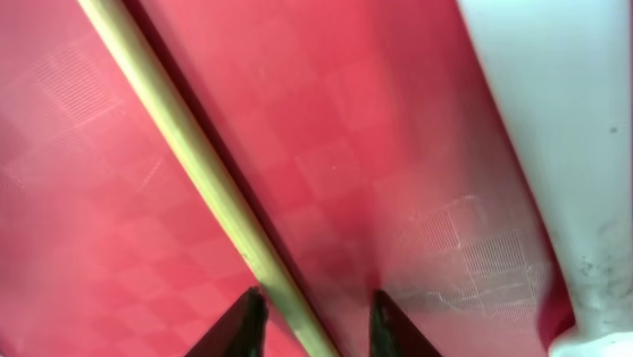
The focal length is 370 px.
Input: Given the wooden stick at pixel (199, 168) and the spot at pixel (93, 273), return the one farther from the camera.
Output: The spot at pixel (93, 273).
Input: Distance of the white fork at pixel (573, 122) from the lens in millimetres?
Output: 63 mm.
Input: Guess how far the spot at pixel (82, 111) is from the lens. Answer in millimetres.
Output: 77 mm.
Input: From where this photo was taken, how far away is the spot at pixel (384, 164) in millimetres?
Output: 79 mm.
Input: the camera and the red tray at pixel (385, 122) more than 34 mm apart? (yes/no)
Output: Yes.
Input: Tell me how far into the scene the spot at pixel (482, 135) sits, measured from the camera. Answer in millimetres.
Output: 72 mm.
